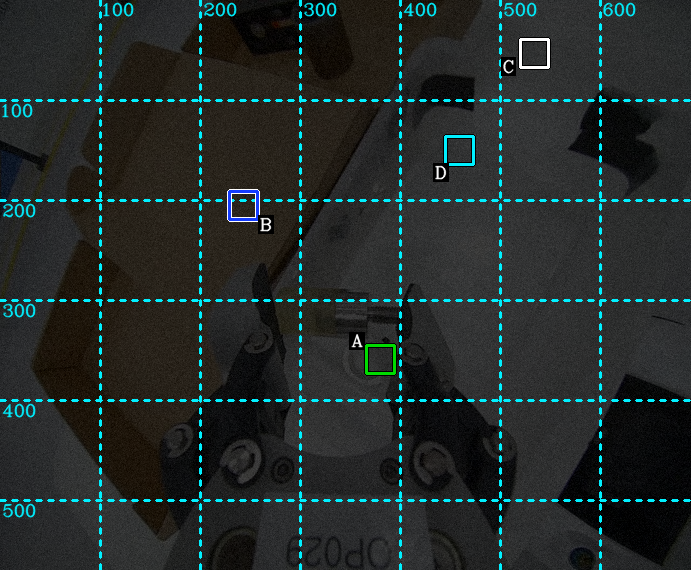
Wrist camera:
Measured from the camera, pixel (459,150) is 263 mm away.
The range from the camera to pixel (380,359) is 263 mm.
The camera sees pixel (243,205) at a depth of 267 mm.
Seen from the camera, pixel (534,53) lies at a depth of 249 mm.
